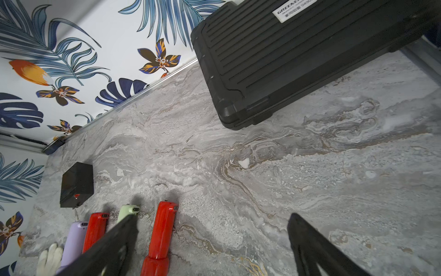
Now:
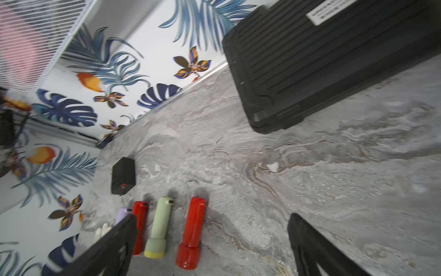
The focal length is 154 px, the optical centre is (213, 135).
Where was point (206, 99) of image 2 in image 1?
[175, 96]
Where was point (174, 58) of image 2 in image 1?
[139, 50]
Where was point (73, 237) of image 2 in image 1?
[8, 267]
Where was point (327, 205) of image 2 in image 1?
[295, 197]
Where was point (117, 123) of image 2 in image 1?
[71, 124]
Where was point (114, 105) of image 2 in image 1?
[65, 102]
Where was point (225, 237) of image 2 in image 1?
[197, 241]
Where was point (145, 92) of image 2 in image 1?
[104, 88]
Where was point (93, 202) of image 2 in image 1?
[38, 220]
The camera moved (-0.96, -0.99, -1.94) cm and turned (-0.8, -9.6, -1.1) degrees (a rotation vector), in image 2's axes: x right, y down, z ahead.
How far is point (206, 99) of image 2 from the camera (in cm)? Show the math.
Same point in image 1: (175, 96)
Lens distortion: small
Without the rotation = (175, 96) rotated by (0.8, 9.6, 1.1) degrees = (202, 94)
Parallax in y = 94 - 99 = -5 px, too small to triangulate
Estimated depth ≈ 47.9 cm
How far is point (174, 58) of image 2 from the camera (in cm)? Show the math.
Same point in image 1: (139, 50)
Lens distortion: small, but non-square pixels can throw off triangulation
Estimated depth ≈ 49.7 cm
